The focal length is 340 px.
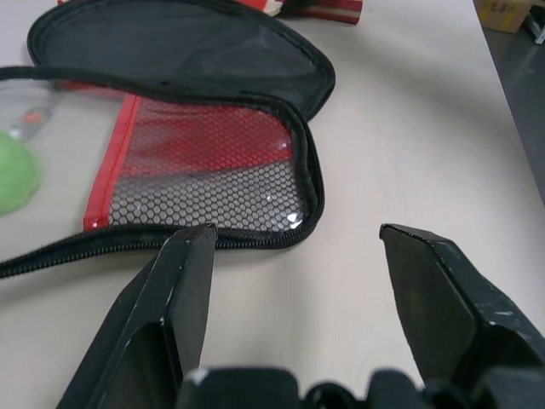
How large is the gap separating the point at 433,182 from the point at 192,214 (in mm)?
146

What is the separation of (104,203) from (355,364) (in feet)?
0.454

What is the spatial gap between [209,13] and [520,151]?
30.5cm

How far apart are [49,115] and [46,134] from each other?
20 millimetres

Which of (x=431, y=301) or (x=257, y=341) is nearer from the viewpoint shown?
(x=431, y=301)

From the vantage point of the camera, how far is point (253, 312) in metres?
0.144

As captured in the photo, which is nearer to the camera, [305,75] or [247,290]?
[247,290]

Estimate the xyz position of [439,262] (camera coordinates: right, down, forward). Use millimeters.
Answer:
(36, 12, 72)

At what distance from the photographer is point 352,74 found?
0.285 meters

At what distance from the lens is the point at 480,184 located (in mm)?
208

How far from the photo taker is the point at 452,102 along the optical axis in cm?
26.8

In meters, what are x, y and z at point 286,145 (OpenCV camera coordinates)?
(0.009, -0.038, 0.214)

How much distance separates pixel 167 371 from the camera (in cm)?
6.4

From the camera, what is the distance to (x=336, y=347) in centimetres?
13.7

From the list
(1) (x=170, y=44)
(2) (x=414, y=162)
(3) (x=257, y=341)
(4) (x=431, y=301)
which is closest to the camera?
(4) (x=431, y=301)

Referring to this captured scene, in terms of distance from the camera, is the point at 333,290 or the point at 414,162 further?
the point at 414,162

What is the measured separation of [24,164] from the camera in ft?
0.581

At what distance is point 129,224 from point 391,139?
17.5 cm

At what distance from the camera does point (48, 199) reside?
17.4cm

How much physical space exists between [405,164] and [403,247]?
0.458ft

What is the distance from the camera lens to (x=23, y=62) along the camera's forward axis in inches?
10.28

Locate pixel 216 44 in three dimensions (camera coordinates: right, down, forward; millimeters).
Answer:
(-49, -142, 297)

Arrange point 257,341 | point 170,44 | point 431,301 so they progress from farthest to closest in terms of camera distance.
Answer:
point 170,44, point 257,341, point 431,301
